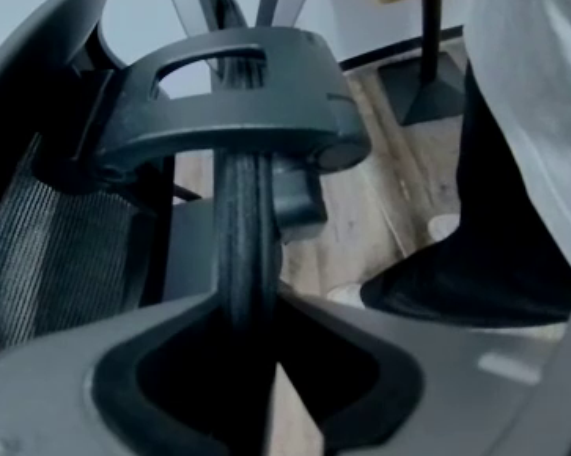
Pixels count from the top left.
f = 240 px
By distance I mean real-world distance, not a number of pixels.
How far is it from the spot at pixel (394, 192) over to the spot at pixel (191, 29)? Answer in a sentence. The real-world distance between the spot at pixel (394, 192) and the spot at pixel (191, 29) is approximately 94.6 centimeters.
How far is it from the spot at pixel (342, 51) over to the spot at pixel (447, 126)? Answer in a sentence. The real-world distance between the spot at pixel (342, 51) and the spot at pixel (447, 126) is approximately 60.7 centimeters.
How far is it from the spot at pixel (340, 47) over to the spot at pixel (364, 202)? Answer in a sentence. The real-world distance between the spot at pixel (340, 47) and the spot at pixel (364, 202) is approximately 75.7 centimeters.
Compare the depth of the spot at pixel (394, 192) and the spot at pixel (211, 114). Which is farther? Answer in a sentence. Of the spot at pixel (394, 192) and the spot at pixel (211, 114), the one sitting further away is the spot at pixel (394, 192).
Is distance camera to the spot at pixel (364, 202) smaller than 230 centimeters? Yep
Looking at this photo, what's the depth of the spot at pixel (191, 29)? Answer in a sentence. The spot at pixel (191, 29) has a depth from the camera of 12.1 centimeters.
